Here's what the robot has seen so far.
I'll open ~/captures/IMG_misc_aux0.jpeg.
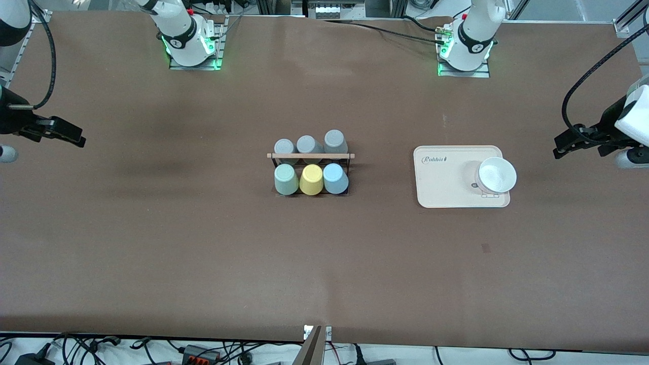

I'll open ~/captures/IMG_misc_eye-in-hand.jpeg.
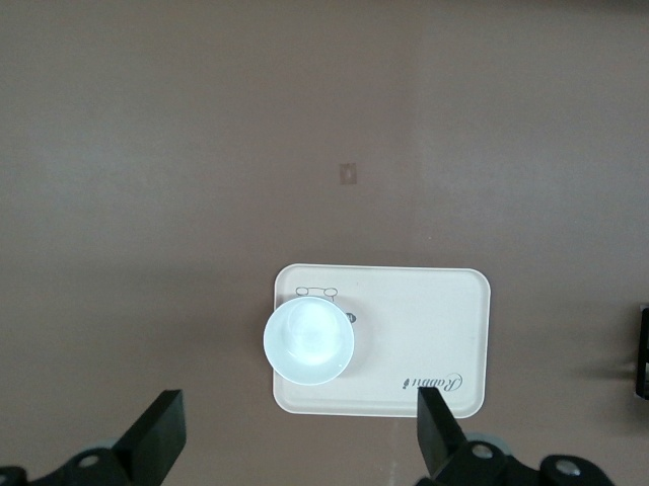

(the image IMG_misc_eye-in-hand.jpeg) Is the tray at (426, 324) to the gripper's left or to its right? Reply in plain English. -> To line up with the tray at (426, 324), the gripper must shift right.
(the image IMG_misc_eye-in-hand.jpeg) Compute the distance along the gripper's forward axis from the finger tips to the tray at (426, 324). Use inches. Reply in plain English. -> Along the tool axis, the tray at (426, 324) sits beyond the tool tip by 15.6 in.
